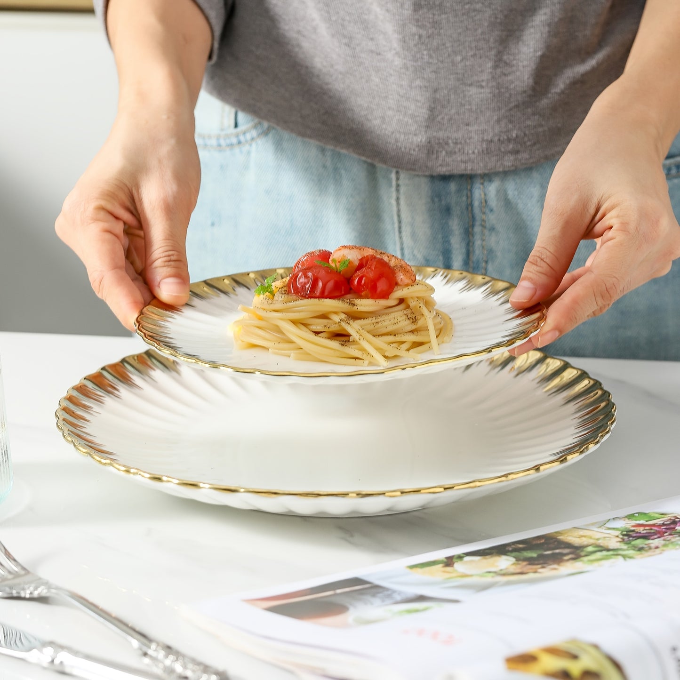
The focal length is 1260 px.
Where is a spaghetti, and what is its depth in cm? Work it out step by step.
Pixel: (345, 326)
Edges: (233, 326), (452, 324)
Span in pixels = sqrt((452 - 233)^2 + (326 - 324)^2) = 219 px
True span: about 11.1 cm
Depth = focal length * true span / span in pixels = 1260 * 11.1 / 219 = 63.9 cm
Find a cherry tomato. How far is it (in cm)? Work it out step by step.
Pixel: (317, 283)
Edges: (288, 281), (349, 284)
Span in pixels = sqrt((349 - 288)^2 + (284 - 281)^2) = 61 px
True span: about 3.1 cm
Depth = focal length * true span / span in pixels = 1260 * 3.1 / 61 = 64.0 cm
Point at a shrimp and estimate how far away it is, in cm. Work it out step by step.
Pixel: (364, 251)
Edges: (333, 251), (415, 273)
Span in pixels = sqrt((415 - 333)^2 + (273 - 251)^2) = 85 px
True span: about 4.5 cm
Depth = focal length * true span / span in pixels = 1260 * 4.5 / 85 = 66.7 cm
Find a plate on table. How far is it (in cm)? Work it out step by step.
Pixel: (338, 432)
Edges: (64, 436), (611, 428)
Span in pixels = sqrt((611 - 64)^2 + (436 - 428)^2) = 547 px
True span: about 26.3 cm
Depth = focal length * true span / span in pixels = 1260 * 26.3 / 547 = 60.6 cm
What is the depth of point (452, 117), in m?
0.851
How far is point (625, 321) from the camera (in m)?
0.923
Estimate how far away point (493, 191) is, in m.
0.879
